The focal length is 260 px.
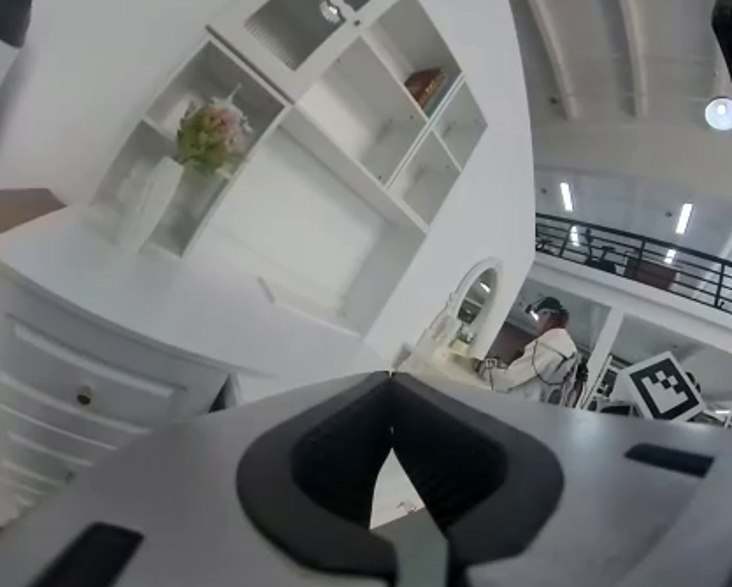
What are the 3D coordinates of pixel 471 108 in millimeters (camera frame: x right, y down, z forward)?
(479, -839, 967)

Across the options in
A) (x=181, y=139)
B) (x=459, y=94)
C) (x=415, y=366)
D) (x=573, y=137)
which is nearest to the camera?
(x=181, y=139)

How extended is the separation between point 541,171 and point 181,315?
6390 millimetres

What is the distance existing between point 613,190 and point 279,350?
6.342 metres

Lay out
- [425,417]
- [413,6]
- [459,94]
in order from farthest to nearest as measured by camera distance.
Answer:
[459,94] → [413,6] → [425,417]

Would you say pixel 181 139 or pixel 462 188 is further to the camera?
pixel 462 188

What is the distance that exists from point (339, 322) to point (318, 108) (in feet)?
2.753

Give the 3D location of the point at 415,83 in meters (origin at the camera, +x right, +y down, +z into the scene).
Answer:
(0.186, -0.831, 0.839)

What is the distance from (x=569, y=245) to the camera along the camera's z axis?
411.2cm

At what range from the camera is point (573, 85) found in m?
3.495

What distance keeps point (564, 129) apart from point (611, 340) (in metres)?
4.629

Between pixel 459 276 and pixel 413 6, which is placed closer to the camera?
pixel 413 6

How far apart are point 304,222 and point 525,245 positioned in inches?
87.25

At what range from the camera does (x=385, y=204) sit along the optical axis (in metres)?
1.009

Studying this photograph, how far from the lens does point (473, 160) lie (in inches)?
40.76

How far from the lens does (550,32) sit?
2748 mm

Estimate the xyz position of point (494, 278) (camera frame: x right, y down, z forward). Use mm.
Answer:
(1043, -99, 2022)

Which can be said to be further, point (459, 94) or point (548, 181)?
point (548, 181)

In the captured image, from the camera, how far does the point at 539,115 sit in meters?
4.484

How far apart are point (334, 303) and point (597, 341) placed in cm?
409.0

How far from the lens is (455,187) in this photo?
1.041m

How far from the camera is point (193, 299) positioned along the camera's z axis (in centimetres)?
51.9

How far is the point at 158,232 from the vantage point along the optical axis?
650mm
